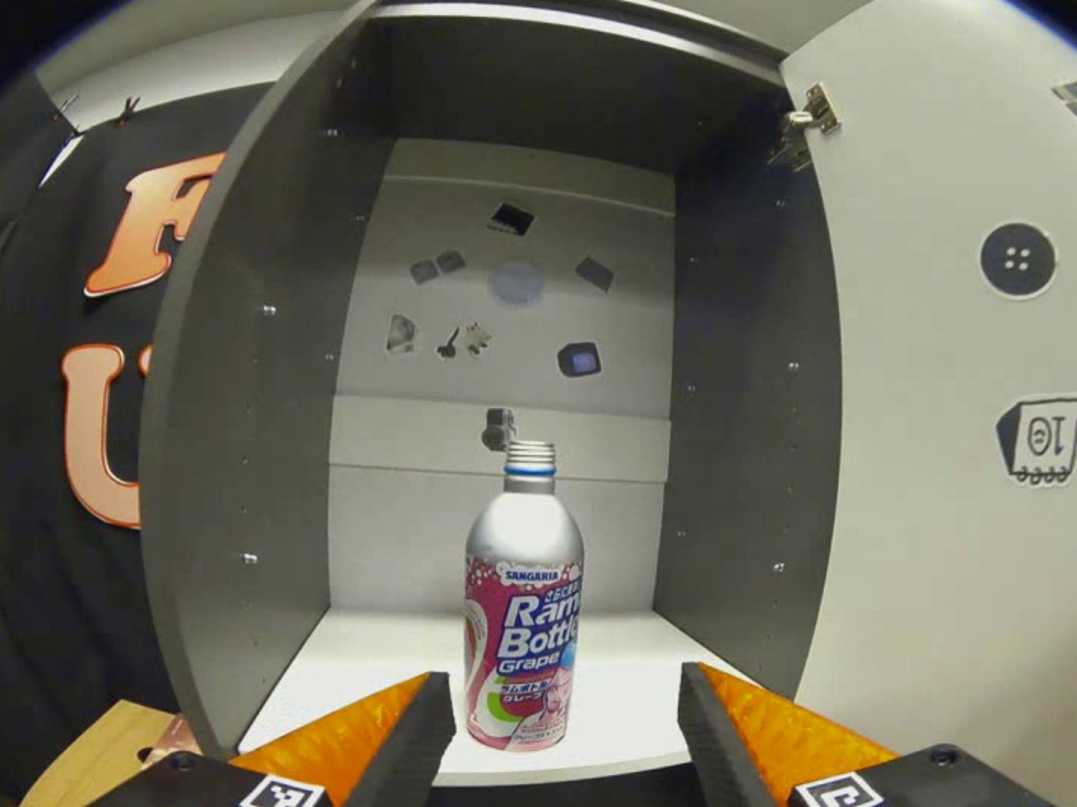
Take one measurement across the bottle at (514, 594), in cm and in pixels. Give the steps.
True span ~ 6.0 cm
Opposite edges: (465, 593), (581, 597)
Apparent span = sqrt((581 - 465)**2 + (597 - 593)**2) = 116 px
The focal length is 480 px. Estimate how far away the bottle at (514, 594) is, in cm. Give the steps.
Depth = focal length * true span / apparent span = 480 * 6.0 / 116 = 24.8 cm
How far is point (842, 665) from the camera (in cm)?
21.7
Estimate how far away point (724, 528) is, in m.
0.384
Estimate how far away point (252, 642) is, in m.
0.233
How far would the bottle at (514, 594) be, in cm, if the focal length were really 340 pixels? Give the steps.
Depth = focal length * true span / apparent span = 340 * 6.0 / 116 = 17.6 cm
